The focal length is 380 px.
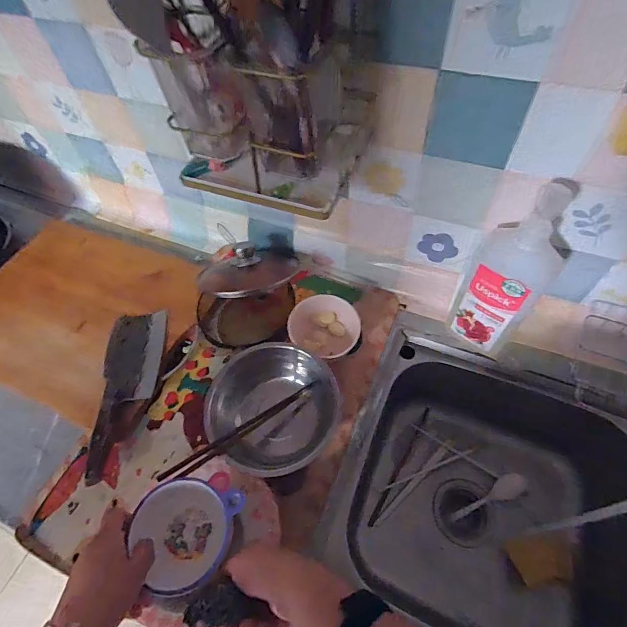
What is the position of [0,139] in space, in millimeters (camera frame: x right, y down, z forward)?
(-746, -414, 909)

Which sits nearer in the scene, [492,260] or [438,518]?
[492,260]

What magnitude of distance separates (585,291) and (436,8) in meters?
0.428

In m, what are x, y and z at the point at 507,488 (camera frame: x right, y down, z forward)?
(0.359, 0.323, 0.705)

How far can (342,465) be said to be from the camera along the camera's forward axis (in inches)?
21.66

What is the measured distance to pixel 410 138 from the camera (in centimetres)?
48.2

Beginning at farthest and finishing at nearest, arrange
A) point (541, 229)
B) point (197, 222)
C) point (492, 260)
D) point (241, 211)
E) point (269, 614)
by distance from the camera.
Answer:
point (197, 222) → point (241, 211) → point (492, 260) → point (541, 229) → point (269, 614)

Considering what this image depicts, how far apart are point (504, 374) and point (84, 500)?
67.0cm

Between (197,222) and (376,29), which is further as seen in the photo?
(197,222)

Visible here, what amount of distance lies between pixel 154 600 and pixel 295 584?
15.8cm

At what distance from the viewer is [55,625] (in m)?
0.326

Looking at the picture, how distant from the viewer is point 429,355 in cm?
67.1

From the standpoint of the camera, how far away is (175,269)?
0.761 m

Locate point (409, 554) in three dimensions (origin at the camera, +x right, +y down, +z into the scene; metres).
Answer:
(0.167, 0.421, 0.666)

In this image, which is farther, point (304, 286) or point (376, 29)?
point (304, 286)

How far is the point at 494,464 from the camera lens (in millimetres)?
751

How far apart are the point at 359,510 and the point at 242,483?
269 millimetres

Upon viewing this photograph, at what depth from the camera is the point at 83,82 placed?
654 millimetres

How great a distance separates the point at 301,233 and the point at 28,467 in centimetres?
57.4

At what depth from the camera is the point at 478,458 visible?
0.761 meters

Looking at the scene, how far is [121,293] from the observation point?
728 millimetres

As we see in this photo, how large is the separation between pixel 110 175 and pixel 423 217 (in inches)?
26.23

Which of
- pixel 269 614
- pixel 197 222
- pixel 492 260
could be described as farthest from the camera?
pixel 197 222
